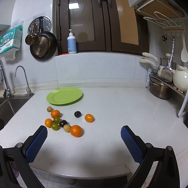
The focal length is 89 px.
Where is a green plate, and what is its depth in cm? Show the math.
Location: (64, 95)
Edge pixels: (46, 99), (82, 92)
Apparent size = sqrt((82 - 46)**2 + (99 - 92)**2) = 37 px
True size ~ 21.8 cm
Distance from the camera = focal length * true size / apparent size = 89 * 21.8 / 37 = 52.4 cm
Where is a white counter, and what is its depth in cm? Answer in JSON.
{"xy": [109, 115], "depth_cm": 36.4}
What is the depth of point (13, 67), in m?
0.59
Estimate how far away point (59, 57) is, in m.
0.56
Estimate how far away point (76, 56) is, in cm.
55.5
